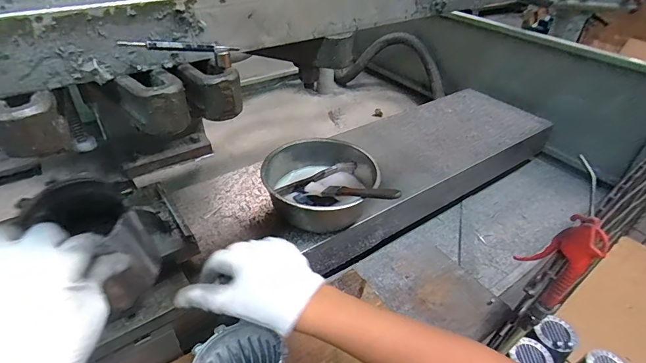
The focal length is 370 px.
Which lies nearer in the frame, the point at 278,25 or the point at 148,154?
the point at 278,25

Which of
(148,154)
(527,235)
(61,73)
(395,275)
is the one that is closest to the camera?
(61,73)

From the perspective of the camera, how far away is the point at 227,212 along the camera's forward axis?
0.628m

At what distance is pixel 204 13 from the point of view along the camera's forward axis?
0.763ft

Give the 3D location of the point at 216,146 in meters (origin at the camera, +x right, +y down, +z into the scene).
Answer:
(-0.291, -0.096, 1.006)

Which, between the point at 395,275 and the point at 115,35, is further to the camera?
the point at 395,275

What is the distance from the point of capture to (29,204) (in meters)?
0.336

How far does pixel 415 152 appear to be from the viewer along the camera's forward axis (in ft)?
2.615

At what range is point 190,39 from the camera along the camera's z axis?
23.5cm

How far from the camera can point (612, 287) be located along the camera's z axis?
1.006 meters

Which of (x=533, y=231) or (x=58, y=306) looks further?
(x=533, y=231)

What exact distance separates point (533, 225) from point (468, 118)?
0.967 ft

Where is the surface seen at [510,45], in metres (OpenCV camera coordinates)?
(0.473, -0.345, 0.935)

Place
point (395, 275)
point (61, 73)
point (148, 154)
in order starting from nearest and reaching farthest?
point (61, 73), point (395, 275), point (148, 154)

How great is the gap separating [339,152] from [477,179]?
15.63 inches

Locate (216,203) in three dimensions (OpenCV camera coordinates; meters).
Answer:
(-0.185, 0.038, 0.644)

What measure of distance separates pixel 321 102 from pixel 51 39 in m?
1.083

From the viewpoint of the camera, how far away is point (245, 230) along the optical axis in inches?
23.50

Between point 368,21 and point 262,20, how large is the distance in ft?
0.324

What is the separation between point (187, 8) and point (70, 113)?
219 millimetres

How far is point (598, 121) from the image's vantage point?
80.8 cm

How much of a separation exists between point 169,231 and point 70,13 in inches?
13.50

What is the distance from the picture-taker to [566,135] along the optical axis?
88.3cm
